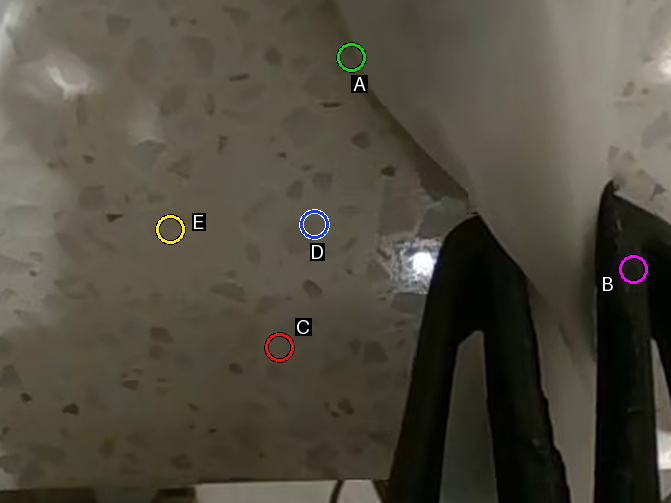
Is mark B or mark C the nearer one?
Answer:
mark B
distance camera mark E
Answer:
approx. 13.3 cm
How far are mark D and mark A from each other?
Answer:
approx. 2.2 cm
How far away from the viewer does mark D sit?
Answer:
approx. 13.2 cm
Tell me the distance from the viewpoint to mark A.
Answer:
approx. 12.1 cm
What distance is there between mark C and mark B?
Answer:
approx. 5.1 cm
